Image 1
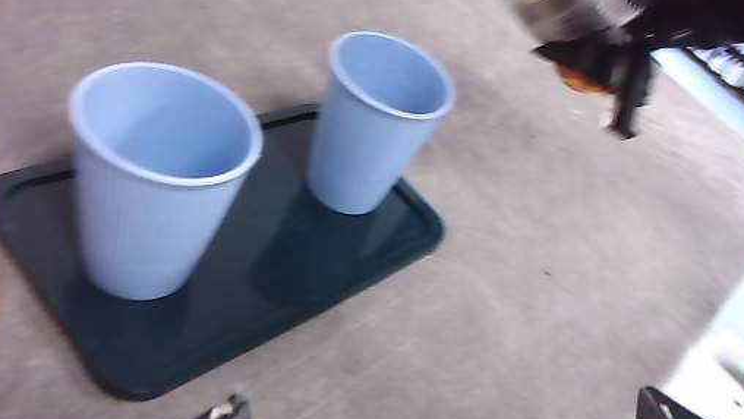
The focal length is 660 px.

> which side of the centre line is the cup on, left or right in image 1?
Left.
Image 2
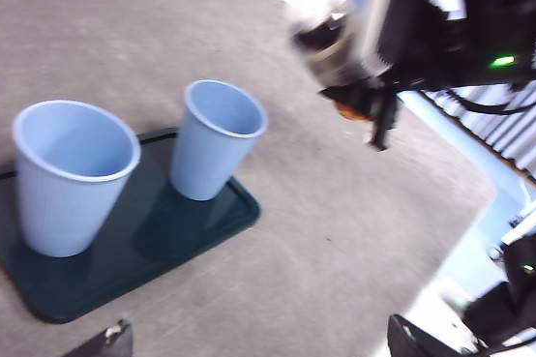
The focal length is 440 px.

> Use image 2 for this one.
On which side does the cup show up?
Left.
